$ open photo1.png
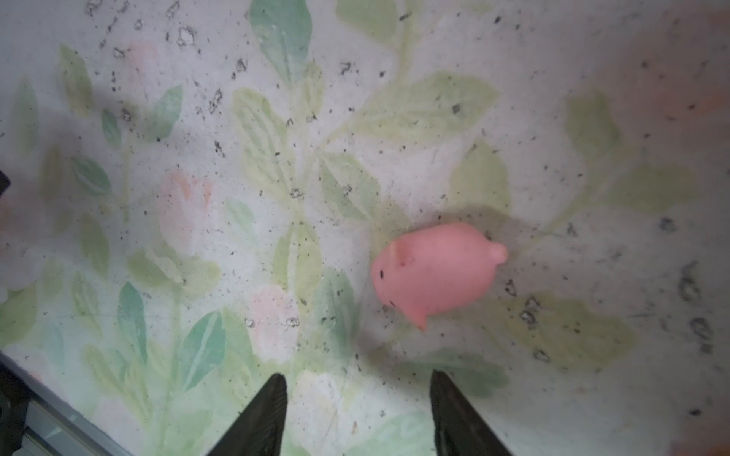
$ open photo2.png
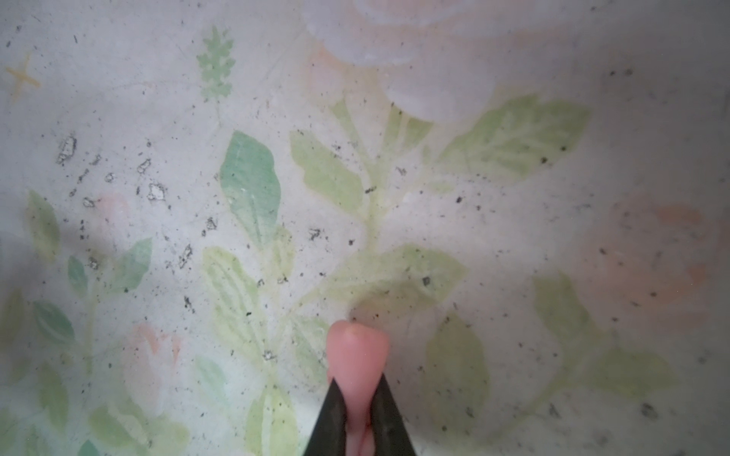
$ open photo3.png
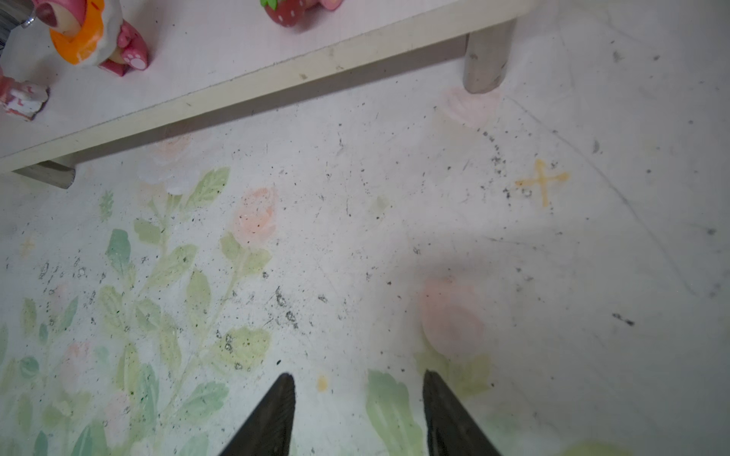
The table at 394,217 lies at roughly 170 millimeters from the camera.
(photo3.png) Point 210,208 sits 226 millimeters from the camera.
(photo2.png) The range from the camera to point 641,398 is 90 millimeters.
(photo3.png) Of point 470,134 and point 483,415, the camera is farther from point 470,134.
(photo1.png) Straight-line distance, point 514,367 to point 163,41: 231 millimeters.
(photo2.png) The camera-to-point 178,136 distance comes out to 133 millimeters.
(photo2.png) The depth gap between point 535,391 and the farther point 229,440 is 28 millimeters.
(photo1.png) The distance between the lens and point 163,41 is 139 millimeters.
